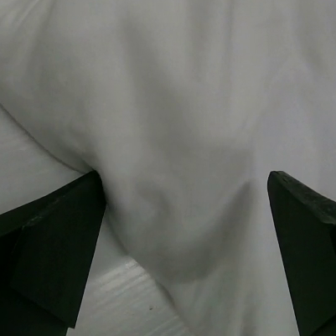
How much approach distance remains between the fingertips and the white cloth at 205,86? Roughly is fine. The approach-axis offset between the TCP and the white cloth at 205,86 is 3 centimeters.
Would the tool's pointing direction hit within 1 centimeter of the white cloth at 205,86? No
